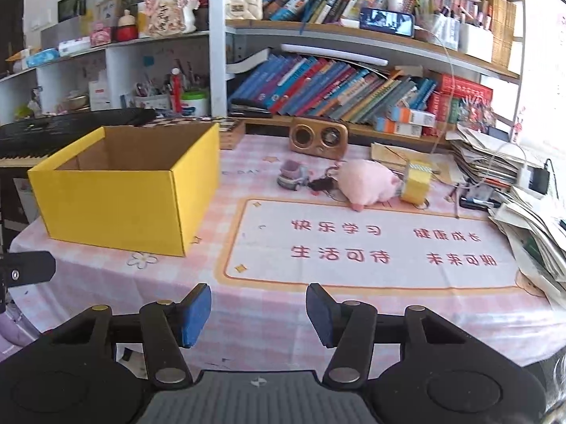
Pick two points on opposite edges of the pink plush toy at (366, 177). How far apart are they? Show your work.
Physical size ≈ 7.9 cm
Edges: (360, 158), (376, 203)
Size in the image = √((376 − 360)² + (203 − 158)²) = 48 px
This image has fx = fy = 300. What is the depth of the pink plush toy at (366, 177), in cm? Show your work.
Distance = focal length × physical size / size in the image = 300 × 7.9 / 48 = 49.4 cm
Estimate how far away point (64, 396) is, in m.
0.041
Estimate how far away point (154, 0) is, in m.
0.638
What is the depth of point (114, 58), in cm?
83.8
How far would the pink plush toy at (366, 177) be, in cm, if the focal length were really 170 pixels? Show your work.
Distance = focal length × physical size / size in the image = 170 × 7.9 / 48 = 28.0 cm
